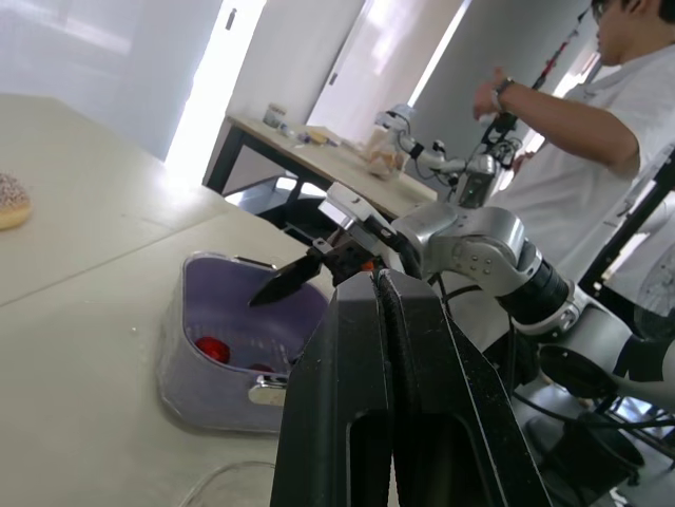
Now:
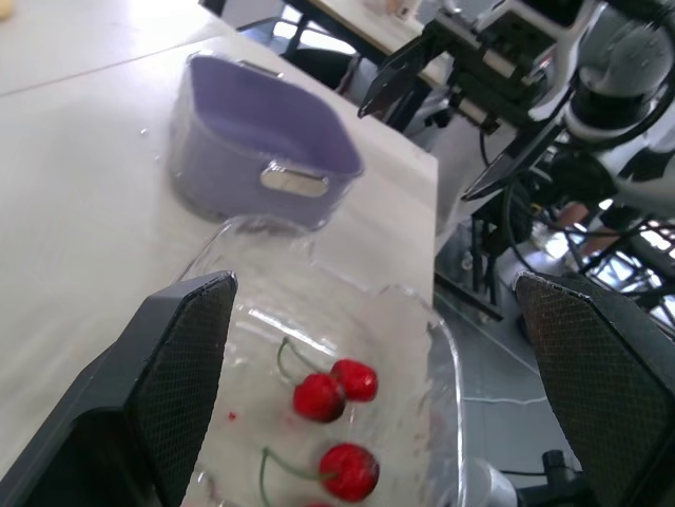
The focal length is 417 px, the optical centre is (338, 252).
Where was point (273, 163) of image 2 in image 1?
[262, 379]
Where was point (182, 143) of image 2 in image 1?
[170, 356]
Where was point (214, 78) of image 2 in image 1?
[208, 277]
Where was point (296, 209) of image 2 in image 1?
hidden
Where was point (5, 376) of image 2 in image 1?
out of view
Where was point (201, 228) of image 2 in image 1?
[184, 444]
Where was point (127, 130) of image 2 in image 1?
[117, 331]
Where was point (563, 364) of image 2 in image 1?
on the gripper
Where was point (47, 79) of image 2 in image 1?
[47, 283]
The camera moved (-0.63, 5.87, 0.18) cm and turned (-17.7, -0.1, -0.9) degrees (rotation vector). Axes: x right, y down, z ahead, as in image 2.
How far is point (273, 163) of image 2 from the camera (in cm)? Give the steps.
Match in image 1: (262, 379)
Lens distortion: small
Corrected for the turn = (262, 379) rotated by (17.7, 0.1, 0.9) degrees = (265, 245)
Shift in y = 245 - 163 = 82 px
Pixels from centre = 245 - 252 = -7 px
Depth = (focal length · move down - pixels from centre · move ahead) / shift = (417 · 5.87 - (-7) · 0.18) / 82 = (2447.79 - (-1.26)) / 82 = 2449.05 / 82 = 29.9 cm
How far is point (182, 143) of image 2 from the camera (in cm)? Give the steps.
Match in image 1: (170, 356)
Lens distortion: small
Corrected for the turn = (170, 356) rotated by (17.7, 0.1, 0.9) degrees = (175, 222)
Shift in y = 222 - 143 = 79 px
Pixels from centre = 222 - 252 = -30 px
Depth = (focal length · move down - pixels from centre · move ahead) / shift = (417 · 5.87 - (-30) · 0.18) / 79 = (2447.79 - (-5.4)) / 79 = 2453.19 / 79 = 31.1 cm
